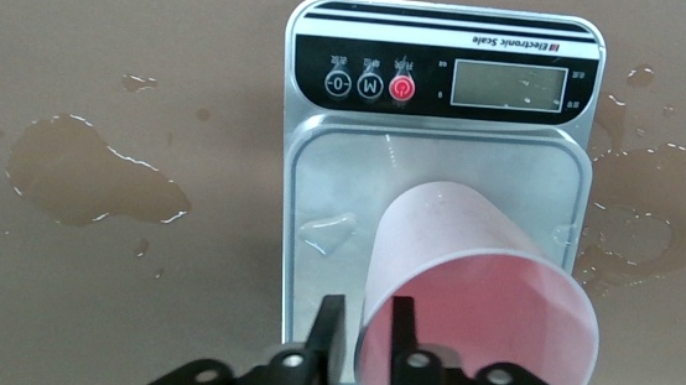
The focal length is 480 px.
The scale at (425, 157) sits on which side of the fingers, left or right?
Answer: Right.
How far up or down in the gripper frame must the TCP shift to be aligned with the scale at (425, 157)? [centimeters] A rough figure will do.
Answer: Up by 5 centimeters.
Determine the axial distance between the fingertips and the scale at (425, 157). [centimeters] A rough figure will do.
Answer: 6 centimeters.
